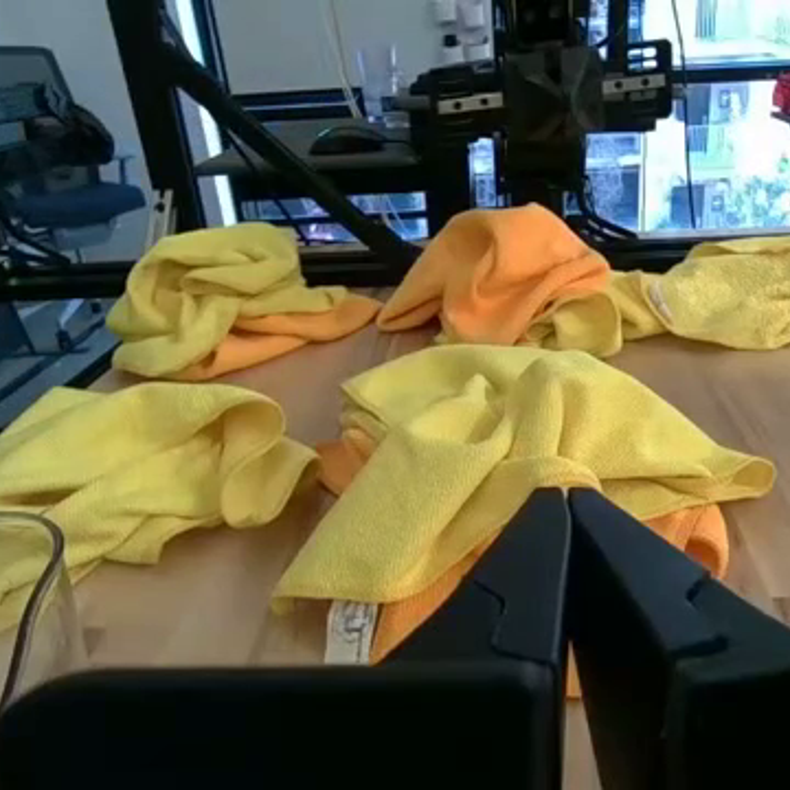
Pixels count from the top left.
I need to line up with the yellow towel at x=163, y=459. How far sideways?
Left: 198 mm.

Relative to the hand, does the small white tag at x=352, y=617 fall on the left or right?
Left.

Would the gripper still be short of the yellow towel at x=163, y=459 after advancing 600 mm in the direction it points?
No.

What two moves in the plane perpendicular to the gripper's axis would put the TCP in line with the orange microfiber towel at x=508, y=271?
Left: 9 mm, then down: 45 mm.

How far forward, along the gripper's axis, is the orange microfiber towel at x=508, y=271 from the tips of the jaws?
Approx. 445 mm.

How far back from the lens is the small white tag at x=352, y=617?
Approx. 303 mm.

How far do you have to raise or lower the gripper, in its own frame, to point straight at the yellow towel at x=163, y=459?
Down: 113 mm.

